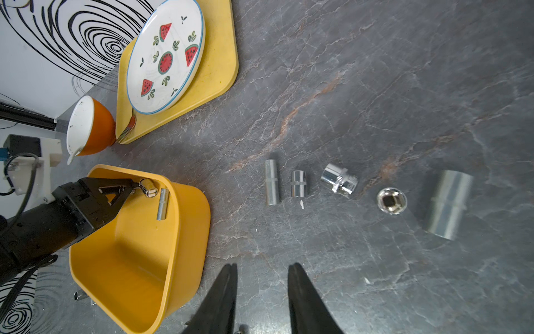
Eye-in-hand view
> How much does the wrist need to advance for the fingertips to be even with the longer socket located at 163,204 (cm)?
17.0
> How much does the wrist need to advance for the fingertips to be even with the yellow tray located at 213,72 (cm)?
25.4
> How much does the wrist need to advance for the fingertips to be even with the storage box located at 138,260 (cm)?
14.6
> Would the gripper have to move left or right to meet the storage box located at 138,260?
left
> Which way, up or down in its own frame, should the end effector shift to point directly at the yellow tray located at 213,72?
up
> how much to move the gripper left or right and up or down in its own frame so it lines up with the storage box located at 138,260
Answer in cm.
left by 20.4, then down by 17.9
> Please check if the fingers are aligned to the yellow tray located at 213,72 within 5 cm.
No
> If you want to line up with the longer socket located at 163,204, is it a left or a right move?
left
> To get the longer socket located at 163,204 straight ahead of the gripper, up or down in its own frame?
down
